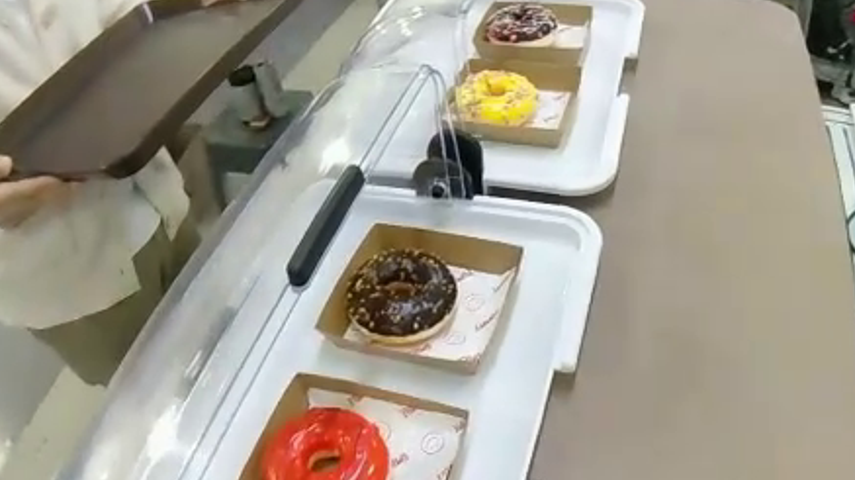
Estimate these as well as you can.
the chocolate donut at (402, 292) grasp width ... 0.09 m
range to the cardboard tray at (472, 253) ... 0.62 m
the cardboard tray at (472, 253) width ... 0.14 m
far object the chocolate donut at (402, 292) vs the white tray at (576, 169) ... the white tray
